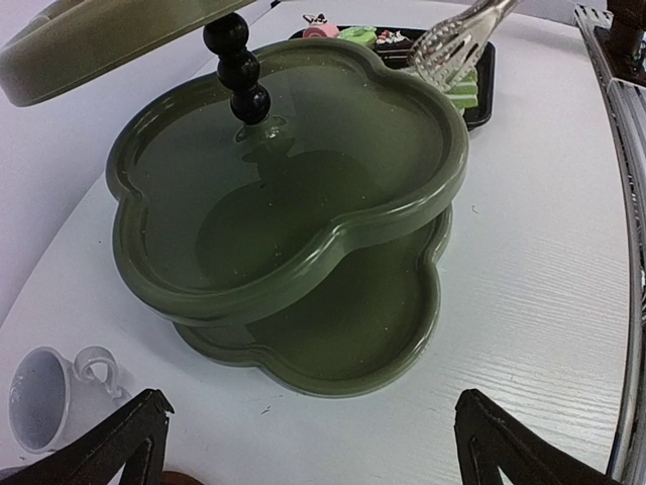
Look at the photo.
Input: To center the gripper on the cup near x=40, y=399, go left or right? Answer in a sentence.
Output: Aligning the TCP with the cup near x=40, y=399 requires a shift to the left.
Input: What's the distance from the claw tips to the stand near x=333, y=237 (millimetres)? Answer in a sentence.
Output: The gap from the gripper tips to the stand near x=333, y=237 is around 76 mm.
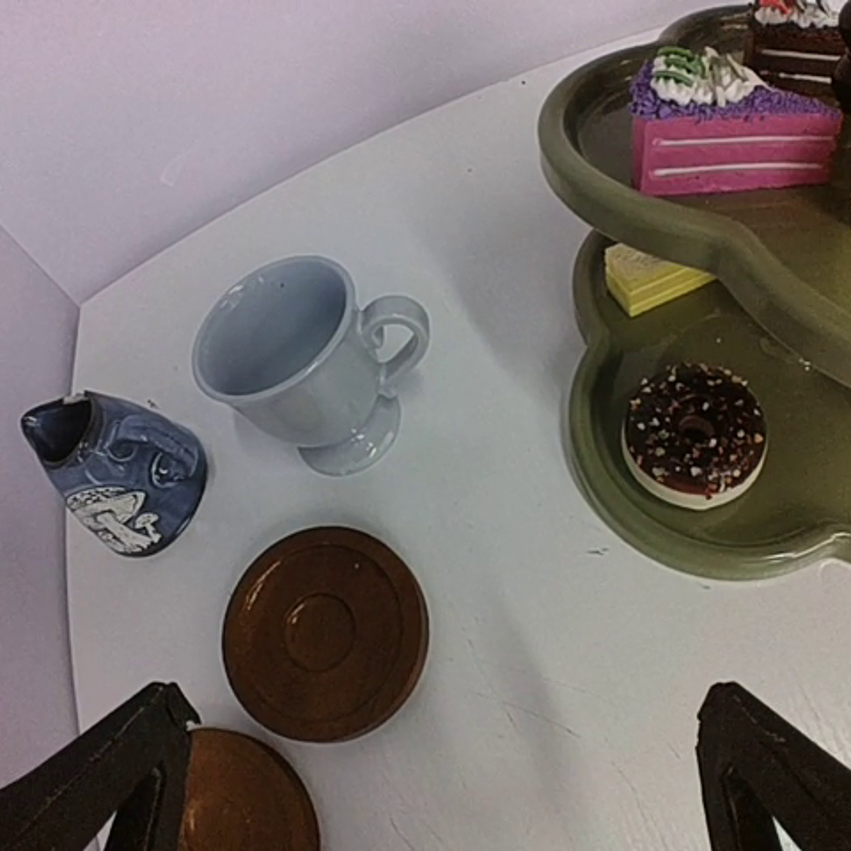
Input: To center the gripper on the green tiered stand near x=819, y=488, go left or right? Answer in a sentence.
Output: Aligning the TCP with the green tiered stand near x=819, y=488 requires a shift to the right.
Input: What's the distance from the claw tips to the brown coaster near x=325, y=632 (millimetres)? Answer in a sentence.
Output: The gap from the gripper tips to the brown coaster near x=325, y=632 is around 201 mm.
